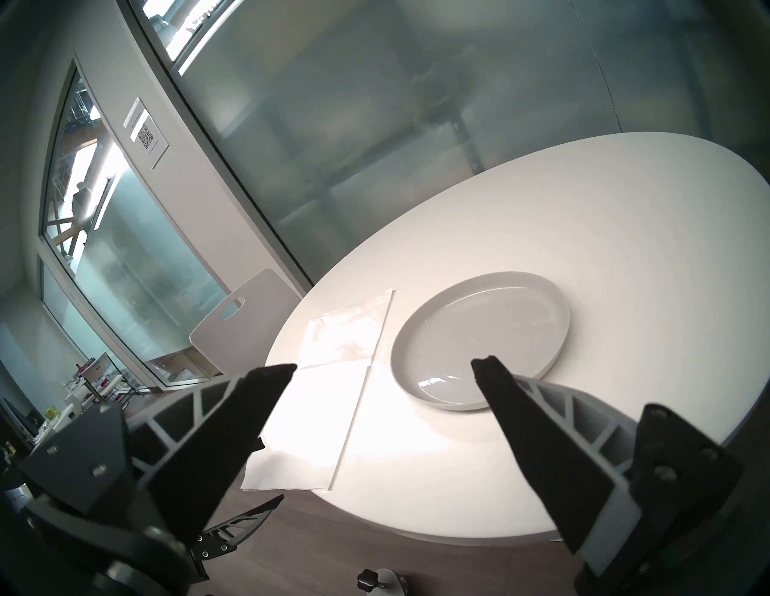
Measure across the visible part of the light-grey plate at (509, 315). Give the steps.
Physical size ~ 18.1 cm
Edges: (399, 384), (563, 295)
Apparent size = sqrt((563 - 399)**2 + (384 - 295)**2) = 187 px
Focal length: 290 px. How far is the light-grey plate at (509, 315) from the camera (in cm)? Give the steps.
Distance from the camera = focal length * physical size / apparent size = 290 * 18.1 / 187 = 28.1 cm
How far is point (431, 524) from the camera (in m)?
0.176
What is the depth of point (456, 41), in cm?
74.1
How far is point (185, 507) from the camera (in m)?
0.053
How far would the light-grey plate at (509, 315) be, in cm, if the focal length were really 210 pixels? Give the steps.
Distance from the camera = focal length * physical size / apparent size = 210 * 18.1 / 187 = 20.3 cm
